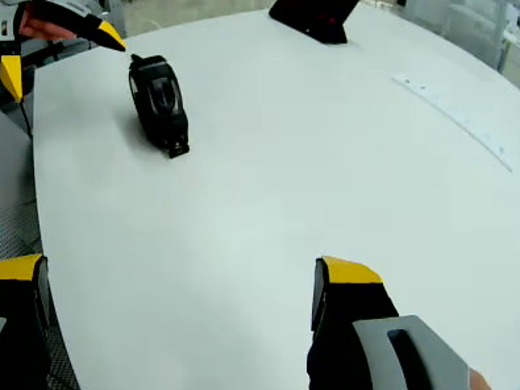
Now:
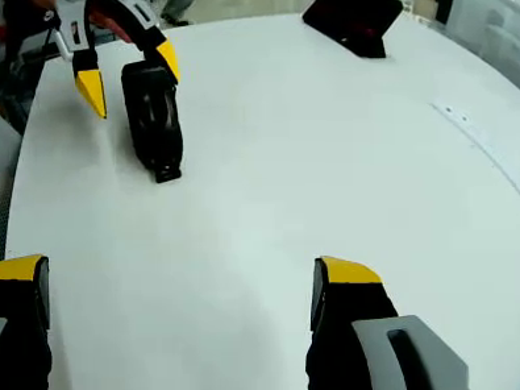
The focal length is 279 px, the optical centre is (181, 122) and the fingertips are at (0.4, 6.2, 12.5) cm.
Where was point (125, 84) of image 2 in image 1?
[135, 79]
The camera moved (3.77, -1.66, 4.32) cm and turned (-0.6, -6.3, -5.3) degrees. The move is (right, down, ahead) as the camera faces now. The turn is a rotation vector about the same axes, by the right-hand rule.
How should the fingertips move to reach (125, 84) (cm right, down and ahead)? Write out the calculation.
Match in image 1: (135, 79)
Lens distortion: small
Without the rotation = (135, 79) rotated by (0.6, 6.3, 5.3) degrees = (170, 74)
Shift in x = 170 − 125 = 45 px
Pixels from centre = 170 − 181 = -11 px
Depth = (focal length × move right − pixels from centre × move ahead) / shift = (279 × 3.77 − (-11) × 4.32) / 45 = (1051.83 − (-47.52)) / 45 = 1099.35 / 45 = 24.4 cm
Right of the camera = (x − centre x) × depth / focal length = (125 − 181) × 24.4 / 279 = -4.9 cm
Down from the camera = (y − centre y) × depth / focal length = (84 − 122) × 24.4 / 279 = -3.3 cm
From the fingertips = (right, down, depth) − fingertips = (-4.9, -3.3, 24.4) − (0.4, 6.2, 12.5) = (-5.3, -9.5, 11.9) cm
Between the fingers? no
